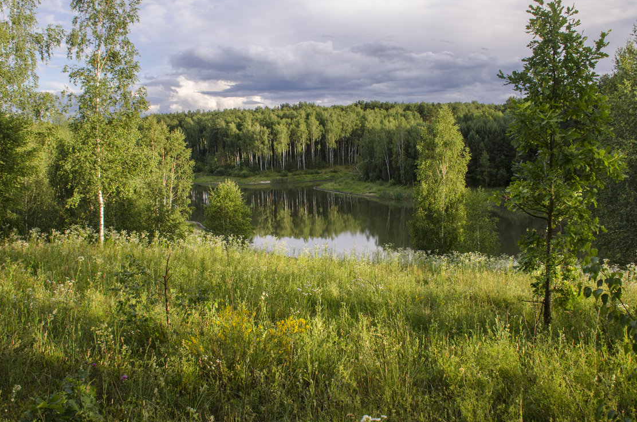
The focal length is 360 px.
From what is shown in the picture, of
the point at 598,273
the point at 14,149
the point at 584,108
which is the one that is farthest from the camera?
the point at 14,149

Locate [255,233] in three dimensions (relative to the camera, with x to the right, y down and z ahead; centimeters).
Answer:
(-573, 204, 3323)

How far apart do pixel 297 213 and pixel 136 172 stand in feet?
107

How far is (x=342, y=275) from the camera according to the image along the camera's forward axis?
21.3ft

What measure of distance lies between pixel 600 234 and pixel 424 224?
8114mm

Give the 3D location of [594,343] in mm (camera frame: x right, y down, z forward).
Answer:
(2488, 1198, 3271)

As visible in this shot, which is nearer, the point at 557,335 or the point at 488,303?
the point at 557,335

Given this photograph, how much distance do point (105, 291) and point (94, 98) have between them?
10886mm

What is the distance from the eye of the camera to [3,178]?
1186 cm

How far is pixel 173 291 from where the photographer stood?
384cm

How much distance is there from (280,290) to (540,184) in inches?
140

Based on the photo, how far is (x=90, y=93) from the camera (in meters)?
12.9

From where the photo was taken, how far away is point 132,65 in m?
13.7

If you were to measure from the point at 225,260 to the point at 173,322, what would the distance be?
373cm

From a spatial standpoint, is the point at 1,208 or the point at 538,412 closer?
the point at 538,412

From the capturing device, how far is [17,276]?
5.19 m

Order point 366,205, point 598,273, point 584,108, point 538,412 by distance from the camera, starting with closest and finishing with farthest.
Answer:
point 598,273 → point 538,412 → point 584,108 → point 366,205

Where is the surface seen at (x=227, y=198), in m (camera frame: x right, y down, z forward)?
(-6.37, -0.88, 25.31)

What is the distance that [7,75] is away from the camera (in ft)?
41.4

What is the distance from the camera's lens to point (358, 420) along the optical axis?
2.47 meters

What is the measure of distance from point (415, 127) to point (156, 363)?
65086 mm

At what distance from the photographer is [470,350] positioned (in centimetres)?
326
